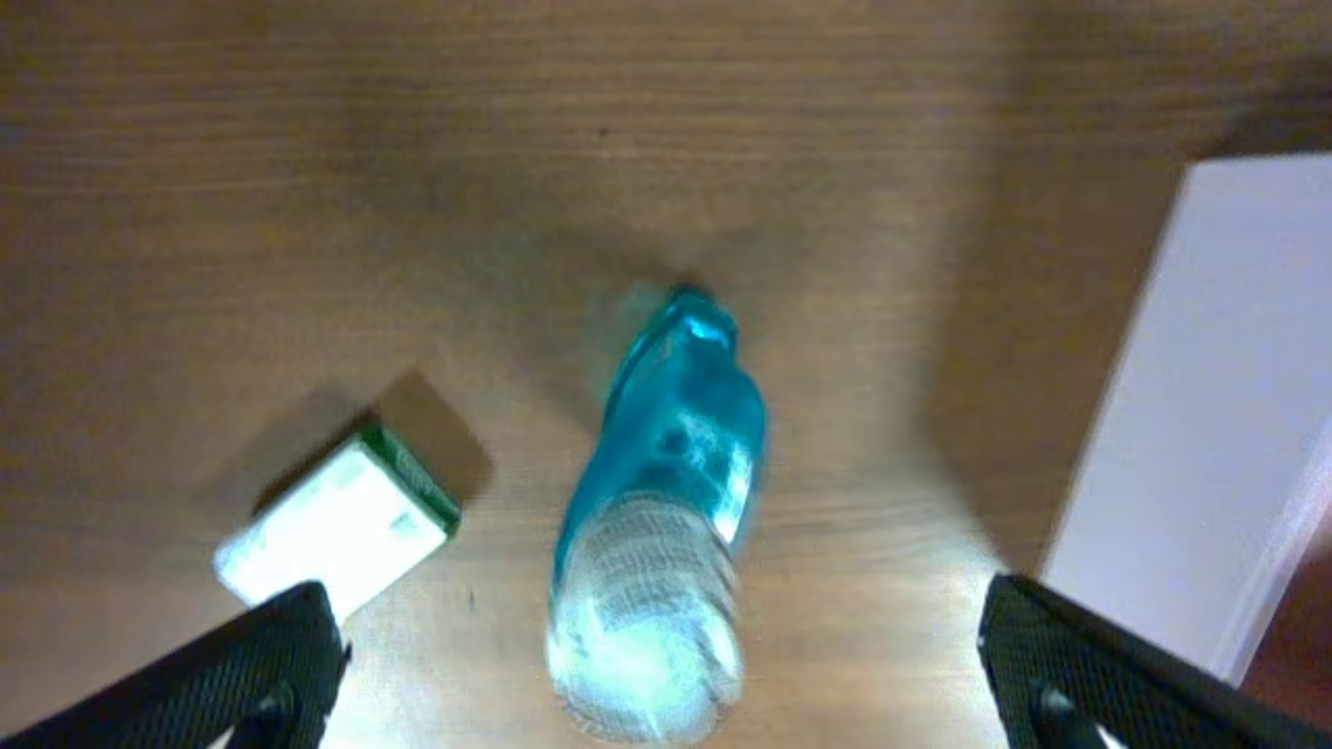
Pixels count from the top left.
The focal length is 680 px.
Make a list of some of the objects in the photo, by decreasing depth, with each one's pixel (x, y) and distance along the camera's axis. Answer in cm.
1. small white green box: [369, 512]; 26.4 cm
2. white box: [1204, 479]; 22.3 cm

